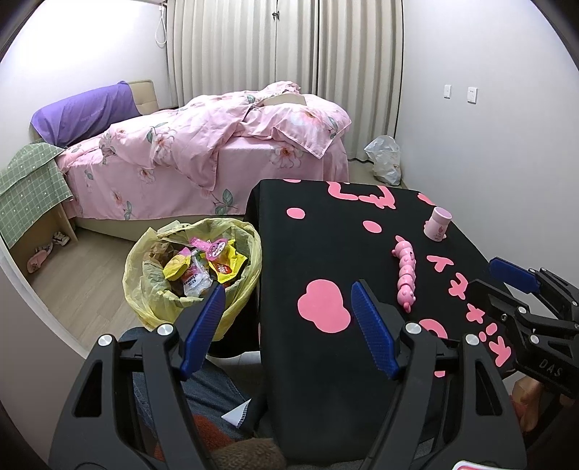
Given the pink bed near (217, 154) and the white plastic bag near (383, 159), the farther one from the lens is the white plastic bag.
Looking at the pink caterpillar toy near (405, 271) and the small pink bottle near (438, 225), the camera sits closer to the pink caterpillar toy.
Of the yellow bag near (144, 289) and the spot at (308, 107), the more distant from the viewpoint is the spot at (308, 107).
The white plastic bag near (383, 159) and the small pink bottle near (438, 225) sit about 155 centimeters from each other.
The spot at (282, 317) appears at a camera distance of 27 centimeters.
